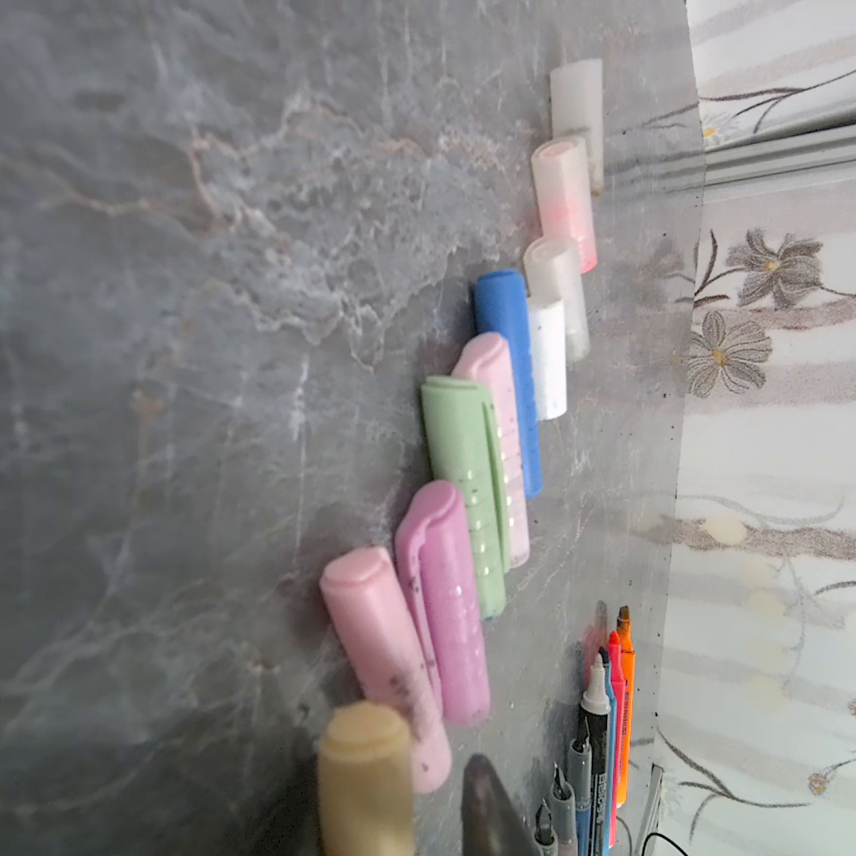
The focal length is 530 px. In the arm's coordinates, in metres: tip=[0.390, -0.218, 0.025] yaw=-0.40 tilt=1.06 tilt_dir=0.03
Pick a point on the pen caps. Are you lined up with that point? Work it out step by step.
Pen caps: pixel (441, 595)
Going straight down, the gripper lands at: (339, 752)
Offset right in the image ≈ 0.023 m
Offset up in the image ≈ 0.024 m
Image right, in the arm's axes = (cos(yaw), sin(yaw)) = (cos(-0.40), sin(-0.40)) = (0.921, -0.389)
Image up, in the arm's axes = (-sin(yaw), cos(yaw)) = (0.389, 0.921)
Move = offset right × image right + offset up × image up = 0.023 × (0.921, -0.389) + 0.024 × (0.389, 0.921) = (0.031, 0.013) m
New position = tip + move = (0.390, -0.218) + (0.031, 0.013) = (0.421, -0.205) m
Distance to move = √(0.031² + 0.013²) = 0.034 m
Lined up (within 0.02 m)? 0.034 ≥ 0.02, so no
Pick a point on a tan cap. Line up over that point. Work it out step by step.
Tan cap: pixel (366, 826)
Going straight down, the gripper lands at: (339, 752)
Offset right in the image ≈ -0.022 m (as if seen from straight overhead; perspective puts the point's pixel right of the landing spot)
Offset up in the image ≈ 0.008 m (as if seen from straight overhead; perspective puts the point's pixel below the landing spot)
Image right, in the arm's axes = (cos(yaw), sin(yaw)) = (cos(-0.40), sin(-0.40)) = (0.921, -0.389)
Image up, in the arm's axes = (-sin(yaw), cos(yaw)) = (0.389, 0.921)
Move = offset right × image right + offset up × image up = -0.022 × (0.921, -0.389) + 0.008 × (0.389, 0.921) = (-0.017, 0.016) m
New position = tip + move = (0.390, -0.218) + (-0.017, 0.016) = (0.373, -0.202) m
Distance to move = √((-0.017)² + 0.016²) = 0.023 m
Lined up before moving (within 0.02 m)? 0.023 ≥ 0.02, so no
